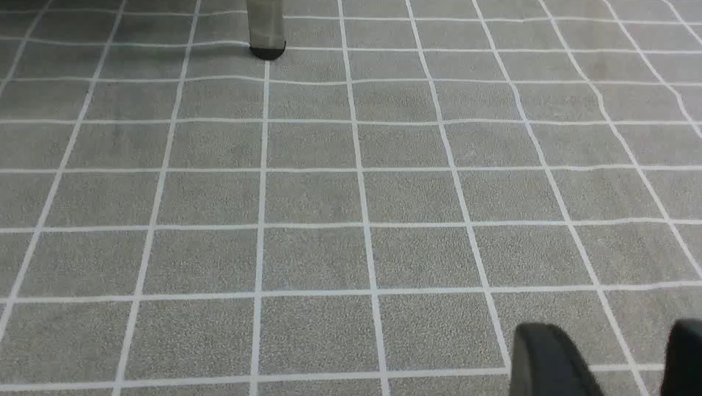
In this picture, how far from the camera is the spot at pixel (172, 182)? Use centimeters.
about 32.5cm

Could you check which is nearer to the camera, the spot at pixel (321, 95) or the spot at pixel (430, 5)?
the spot at pixel (321, 95)

Need to know if the spot at pixel (20, 203) is further from the camera than the spot at pixel (346, 352).
yes

Work out how far the spot at pixel (321, 391) is from the camera's viewpoint. Use centimeters.
about 24.7cm

how far is the spot at pixel (430, 5) from the spot at pixel (321, 391) in real life
Use centimeters.
about 33.2cm

Can you tell how far the spot at pixel (243, 300) is from the camera? Use centimeters.
about 27.6cm

